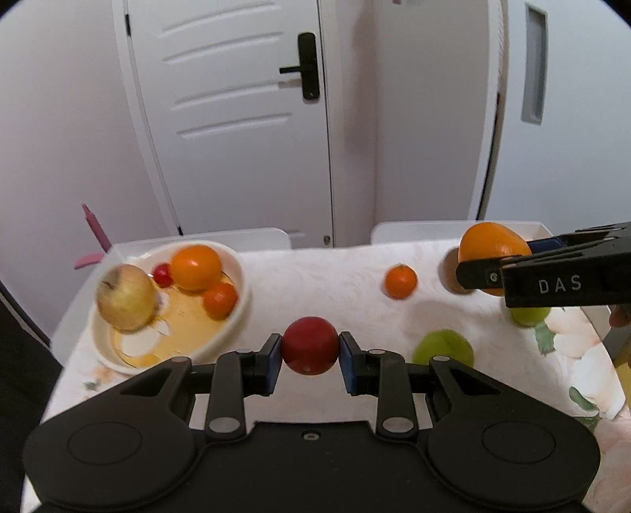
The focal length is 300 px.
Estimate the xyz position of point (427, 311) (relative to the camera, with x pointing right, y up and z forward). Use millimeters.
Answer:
(122, -39, 291)

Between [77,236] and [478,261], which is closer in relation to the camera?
[478,261]

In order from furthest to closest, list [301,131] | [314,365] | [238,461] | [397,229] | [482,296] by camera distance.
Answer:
[301,131] > [397,229] > [482,296] > [314,365] > [238,461]

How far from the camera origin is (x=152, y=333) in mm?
283

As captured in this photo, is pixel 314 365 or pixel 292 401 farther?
pixel 292 401

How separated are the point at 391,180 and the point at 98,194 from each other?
1.03 metres

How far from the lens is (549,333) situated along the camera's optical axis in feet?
0.80

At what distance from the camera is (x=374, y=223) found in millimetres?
1334

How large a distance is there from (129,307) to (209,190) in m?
1.09

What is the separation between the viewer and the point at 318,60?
87.3 centimetres

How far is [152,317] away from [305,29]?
1059 mm

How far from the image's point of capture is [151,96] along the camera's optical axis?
91.4cm

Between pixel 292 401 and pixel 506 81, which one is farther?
pixel 506 81

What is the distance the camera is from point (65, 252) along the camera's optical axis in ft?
2.17

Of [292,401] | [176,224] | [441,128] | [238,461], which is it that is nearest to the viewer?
[238,461]

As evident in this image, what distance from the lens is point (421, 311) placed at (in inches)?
11.48

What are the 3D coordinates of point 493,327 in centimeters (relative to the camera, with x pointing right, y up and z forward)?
(19.1, -5.6, 26.3)

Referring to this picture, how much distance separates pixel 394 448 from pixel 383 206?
112.3cm

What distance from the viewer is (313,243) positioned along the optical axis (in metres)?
1.43

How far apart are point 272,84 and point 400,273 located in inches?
38.59

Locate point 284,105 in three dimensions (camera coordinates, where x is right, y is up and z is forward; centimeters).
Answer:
(-10.4, 64.2, 99.0)

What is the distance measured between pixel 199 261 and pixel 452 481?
30.8 centimetres

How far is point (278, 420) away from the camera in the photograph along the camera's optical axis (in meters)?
0.22
